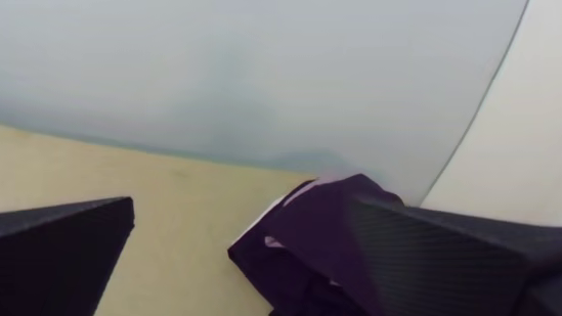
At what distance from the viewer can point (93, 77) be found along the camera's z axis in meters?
0.527

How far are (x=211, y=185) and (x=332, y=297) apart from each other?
0.272 m

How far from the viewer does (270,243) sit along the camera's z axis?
42.6cm

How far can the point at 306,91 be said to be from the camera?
1.989 feet

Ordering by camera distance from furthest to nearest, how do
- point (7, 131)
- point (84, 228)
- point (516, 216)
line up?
1. point (516, 216)
2. point (7, 131)
3. point (84, 228)

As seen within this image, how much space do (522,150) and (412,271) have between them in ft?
2.316

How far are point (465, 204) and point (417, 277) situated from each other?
0.802 meters

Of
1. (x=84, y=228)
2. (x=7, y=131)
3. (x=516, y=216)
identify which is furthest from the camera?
(x=516, y=216)

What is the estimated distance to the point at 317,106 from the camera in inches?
24.83

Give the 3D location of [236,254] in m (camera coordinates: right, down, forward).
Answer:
(-0.054, 0.123, 0.434)

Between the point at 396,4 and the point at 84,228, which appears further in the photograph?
the point at 396,4

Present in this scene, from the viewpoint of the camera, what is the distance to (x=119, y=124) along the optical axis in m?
0.597

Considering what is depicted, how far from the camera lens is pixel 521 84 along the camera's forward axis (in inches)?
23.12

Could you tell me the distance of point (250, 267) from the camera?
42.4 centimetres

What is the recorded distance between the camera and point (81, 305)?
7.2cm

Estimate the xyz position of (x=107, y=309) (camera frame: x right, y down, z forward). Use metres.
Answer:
(-0.202, 0.190, 0.361)

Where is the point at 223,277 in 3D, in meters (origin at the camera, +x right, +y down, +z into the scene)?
(-0.072, 0.160, 0.443)

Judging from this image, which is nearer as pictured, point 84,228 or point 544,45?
point 84,228

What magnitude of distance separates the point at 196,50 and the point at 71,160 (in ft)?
0.912

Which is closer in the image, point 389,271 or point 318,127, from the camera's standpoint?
point 389,271

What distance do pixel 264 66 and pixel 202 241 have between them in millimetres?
293

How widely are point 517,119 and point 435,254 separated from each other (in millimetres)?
713

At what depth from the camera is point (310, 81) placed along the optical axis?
1.946ft
